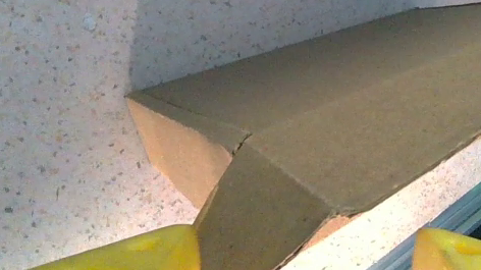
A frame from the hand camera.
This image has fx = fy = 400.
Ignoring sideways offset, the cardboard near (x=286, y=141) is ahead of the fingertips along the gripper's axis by 5 cm.
